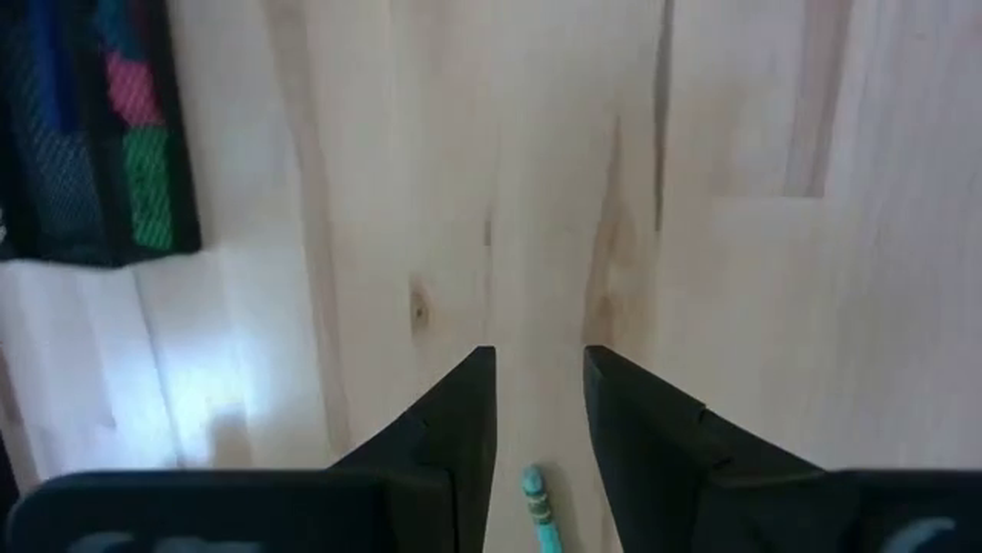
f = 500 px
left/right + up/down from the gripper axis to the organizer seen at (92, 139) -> 16.5 cm to the left, 4.2 cm up
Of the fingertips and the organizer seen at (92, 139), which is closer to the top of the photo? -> the organizer seen at (92, 139)
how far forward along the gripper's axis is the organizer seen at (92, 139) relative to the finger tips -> about 9.9 cm
